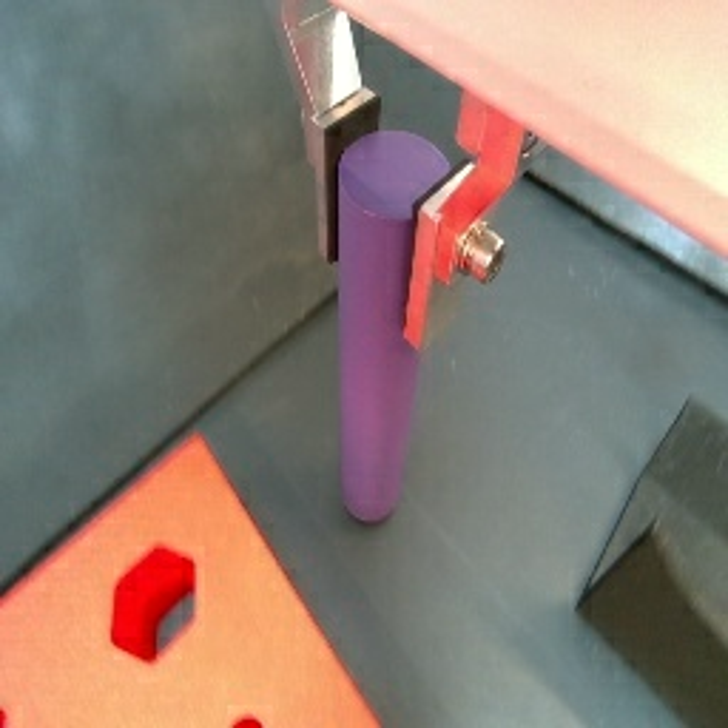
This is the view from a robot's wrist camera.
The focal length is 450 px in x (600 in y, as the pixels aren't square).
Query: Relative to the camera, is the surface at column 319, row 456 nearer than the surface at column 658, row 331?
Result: Yes
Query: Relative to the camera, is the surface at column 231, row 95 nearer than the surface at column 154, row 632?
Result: No
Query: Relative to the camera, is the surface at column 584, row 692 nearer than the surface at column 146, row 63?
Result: Yes
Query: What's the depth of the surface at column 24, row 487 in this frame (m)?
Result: Around 0.23 m
